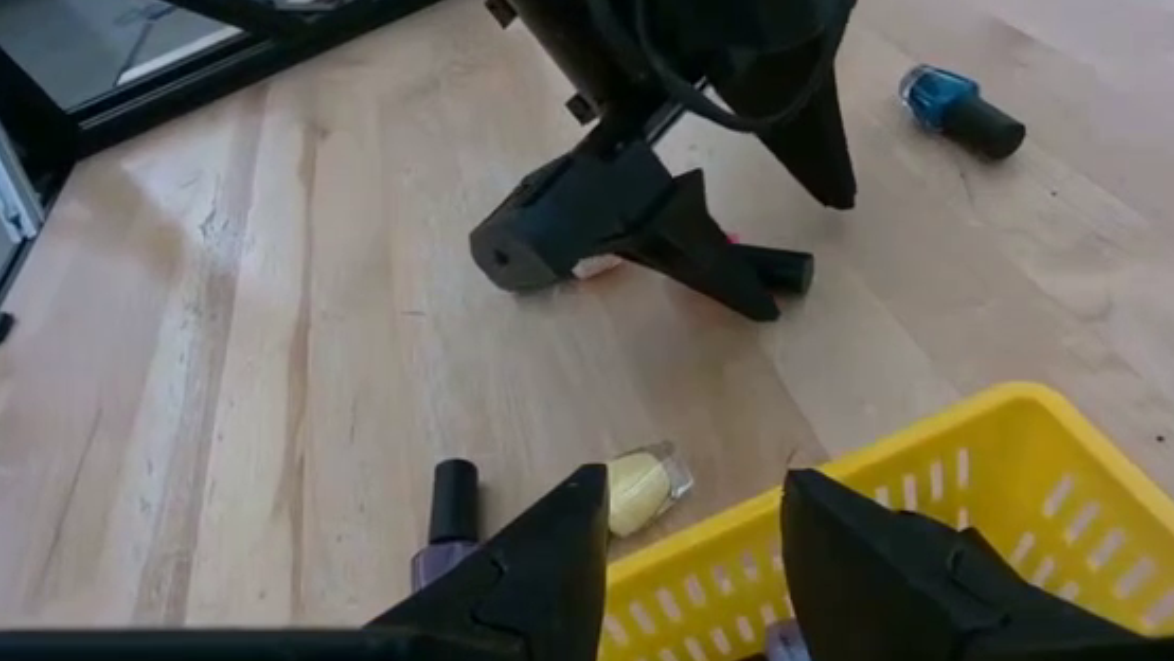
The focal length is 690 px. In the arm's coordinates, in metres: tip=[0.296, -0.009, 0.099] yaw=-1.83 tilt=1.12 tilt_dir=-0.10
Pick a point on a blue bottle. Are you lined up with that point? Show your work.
Blue bottle: at (939, 94)
Going straight down, the gripper lands at: (765, 643)
Error right in the image ≈ 0.105 m
Error up in the image ≈ 0.222 m
Image right, in the arm's axes = (cos(yaw), sin(yaw)) = (cos(-1.83), sin(-1.83)) = (-0.256, -0.967)
Image up, in the arm's axes = (-sin(yaw), cos(yaw)) = (0.967, -0.256)
Move = error right × image right + error up × image up = 0.105 × (-0.256, -0.967) + 0.222 × (0.967, -0.256) = (0.188, -0.158) m
Goal = tip + move = (0.296, -0.009) + (0.188, -0.158) = (0.484, -0.167) m
Length of the move = √(0.188² + (-0.158)²) = 0.246 m
Lined up (within 0.02 m)? 0.246 ≥ 0.02, so no
